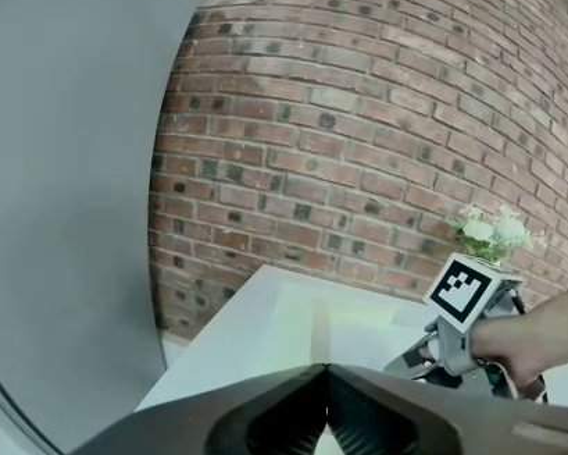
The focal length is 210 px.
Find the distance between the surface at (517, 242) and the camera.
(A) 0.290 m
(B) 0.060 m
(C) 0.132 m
A
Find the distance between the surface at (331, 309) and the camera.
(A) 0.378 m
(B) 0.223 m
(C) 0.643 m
A
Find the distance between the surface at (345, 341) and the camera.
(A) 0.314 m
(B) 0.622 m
A
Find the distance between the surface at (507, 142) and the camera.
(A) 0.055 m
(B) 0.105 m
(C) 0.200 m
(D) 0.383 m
D
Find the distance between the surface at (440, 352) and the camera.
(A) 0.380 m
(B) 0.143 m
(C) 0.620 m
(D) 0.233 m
B
